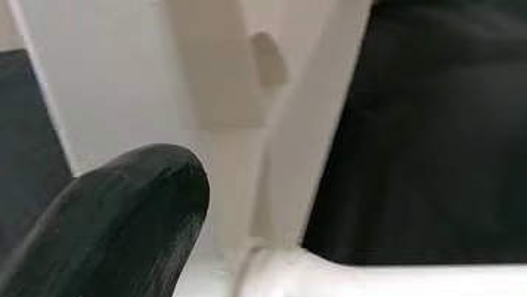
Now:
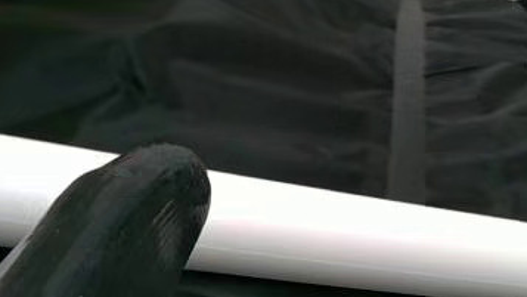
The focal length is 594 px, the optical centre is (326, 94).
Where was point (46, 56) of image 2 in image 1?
out of view
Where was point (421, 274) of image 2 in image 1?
out of view
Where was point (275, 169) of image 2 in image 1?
out of view
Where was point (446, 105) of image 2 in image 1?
out of view
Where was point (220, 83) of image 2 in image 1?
out of view
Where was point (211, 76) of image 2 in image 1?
out of view
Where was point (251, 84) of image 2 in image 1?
out of view
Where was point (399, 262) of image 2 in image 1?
out of view
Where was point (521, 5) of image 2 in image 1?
out of view
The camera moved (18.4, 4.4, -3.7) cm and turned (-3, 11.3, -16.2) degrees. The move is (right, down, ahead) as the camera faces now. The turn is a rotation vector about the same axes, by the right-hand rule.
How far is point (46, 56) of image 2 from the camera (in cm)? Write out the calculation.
Match in image 1: out of view, so can't triangulate
Depth ≈ 32.3 cm
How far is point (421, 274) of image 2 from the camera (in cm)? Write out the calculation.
Match in image 1: out of view, so can't triangulate
Depth ≈ 20.3 cm
